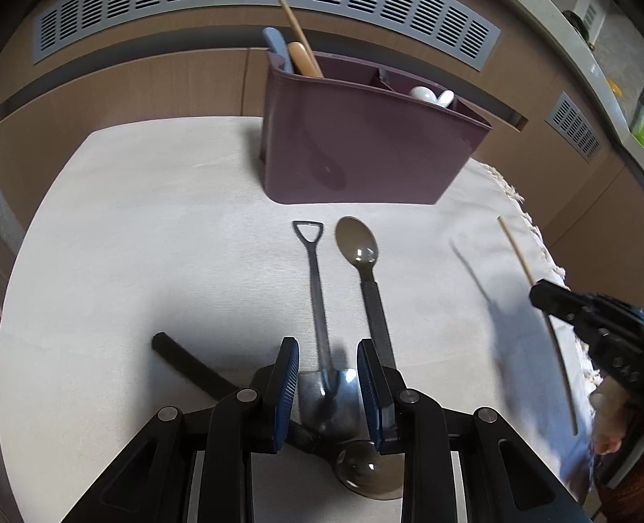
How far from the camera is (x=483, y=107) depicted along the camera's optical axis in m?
0.304

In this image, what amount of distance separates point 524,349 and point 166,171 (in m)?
0.364

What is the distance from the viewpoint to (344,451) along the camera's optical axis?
0.112m

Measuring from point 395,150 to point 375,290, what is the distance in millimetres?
106

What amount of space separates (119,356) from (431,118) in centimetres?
25.7

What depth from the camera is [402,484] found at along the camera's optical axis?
0.104 meters

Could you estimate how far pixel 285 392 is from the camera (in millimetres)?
85

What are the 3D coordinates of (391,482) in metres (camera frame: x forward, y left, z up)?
(0.104, -0.038, -0.122)

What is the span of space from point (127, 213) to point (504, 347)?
0.327 metres

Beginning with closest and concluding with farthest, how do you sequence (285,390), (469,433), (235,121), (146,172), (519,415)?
(469,433), (285,390), (519,415), (146,172), (235,121)

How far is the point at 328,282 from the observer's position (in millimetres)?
174

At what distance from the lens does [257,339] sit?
0.465 feet

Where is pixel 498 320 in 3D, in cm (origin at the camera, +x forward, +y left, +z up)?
(18.9, -15.4, -5.0)

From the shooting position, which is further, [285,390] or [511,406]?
[511,406]

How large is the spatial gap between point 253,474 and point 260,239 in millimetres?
148

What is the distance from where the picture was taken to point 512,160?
38.5 cm

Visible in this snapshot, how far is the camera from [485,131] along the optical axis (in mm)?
177

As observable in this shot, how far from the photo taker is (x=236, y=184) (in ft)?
0.682

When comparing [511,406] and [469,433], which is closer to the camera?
[469,433]

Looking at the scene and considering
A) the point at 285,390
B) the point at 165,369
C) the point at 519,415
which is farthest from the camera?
the point at 519,415

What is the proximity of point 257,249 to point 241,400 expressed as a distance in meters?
0.118

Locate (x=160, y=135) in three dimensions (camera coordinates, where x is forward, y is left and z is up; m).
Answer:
(0.229, 0.178, 0.142)

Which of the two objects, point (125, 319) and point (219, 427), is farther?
point (125, 319)
